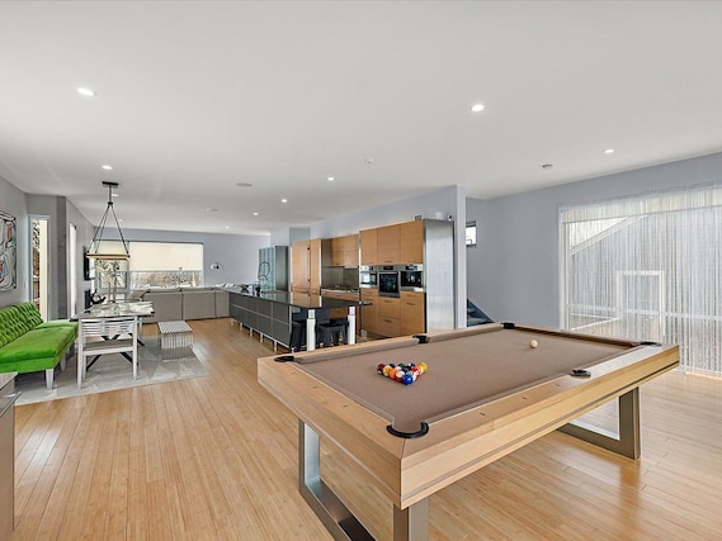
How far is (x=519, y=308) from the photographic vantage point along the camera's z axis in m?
5.97

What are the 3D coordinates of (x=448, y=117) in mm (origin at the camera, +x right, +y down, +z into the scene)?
(739, -1281, 2953)

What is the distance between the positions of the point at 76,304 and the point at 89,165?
219 inches

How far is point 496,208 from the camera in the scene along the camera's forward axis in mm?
6391

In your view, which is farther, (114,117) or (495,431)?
(114,117)

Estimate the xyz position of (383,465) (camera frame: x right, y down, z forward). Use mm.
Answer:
(69, 567, 1035)

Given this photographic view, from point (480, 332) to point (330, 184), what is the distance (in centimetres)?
334

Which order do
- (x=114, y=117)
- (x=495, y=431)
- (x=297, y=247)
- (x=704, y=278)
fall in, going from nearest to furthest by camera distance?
1. (x=495, y=431)
2. (x=114, y=117)
3. (x=704, y=278)
4. (x=297, y=247)

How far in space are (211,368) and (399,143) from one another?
3.70 m

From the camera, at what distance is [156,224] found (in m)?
9.99

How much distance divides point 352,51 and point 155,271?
11197 millimetres

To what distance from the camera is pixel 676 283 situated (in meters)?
4.11

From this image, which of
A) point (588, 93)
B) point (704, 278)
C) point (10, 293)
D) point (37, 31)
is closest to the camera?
point (37, 31)

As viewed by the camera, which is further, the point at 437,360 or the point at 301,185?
the point at 301,185

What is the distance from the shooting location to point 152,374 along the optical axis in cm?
458

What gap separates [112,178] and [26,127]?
1838 millimetres

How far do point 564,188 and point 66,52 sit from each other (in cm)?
575

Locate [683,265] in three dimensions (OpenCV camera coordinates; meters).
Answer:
(3.84, -0.06, 4.06)

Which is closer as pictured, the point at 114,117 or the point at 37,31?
the point at 37,31

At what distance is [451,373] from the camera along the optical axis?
1851 mm

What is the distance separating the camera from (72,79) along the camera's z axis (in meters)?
2.41

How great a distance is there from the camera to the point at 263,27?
187 centimetres

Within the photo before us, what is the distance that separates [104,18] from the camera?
1.81 m
